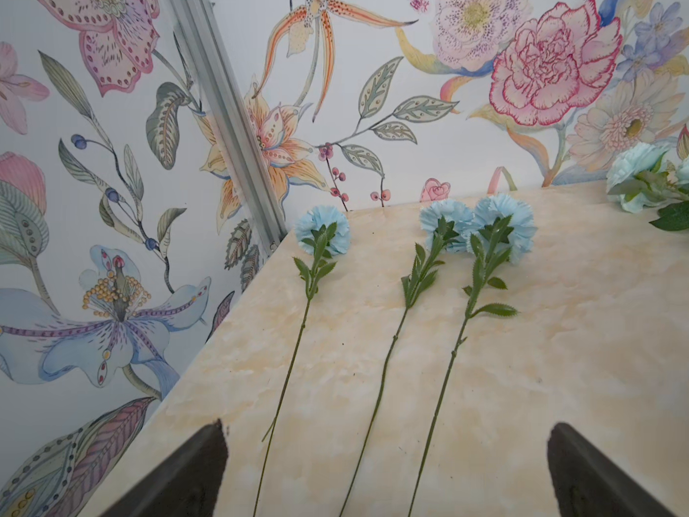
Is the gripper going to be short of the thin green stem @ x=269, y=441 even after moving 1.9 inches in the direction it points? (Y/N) Y
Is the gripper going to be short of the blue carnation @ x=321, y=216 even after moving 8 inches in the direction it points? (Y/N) Y
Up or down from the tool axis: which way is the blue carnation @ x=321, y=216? For pointing at the blue carnation @ x=321, y=216, the required vertical shift in the tool frame is down.
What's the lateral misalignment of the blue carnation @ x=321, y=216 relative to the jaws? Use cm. Approximately 8.3 centimeters left.
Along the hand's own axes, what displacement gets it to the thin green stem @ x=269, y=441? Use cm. Move 8.2 centimeters left, 12.1 centimeters down and 8.8 centimeters forward.
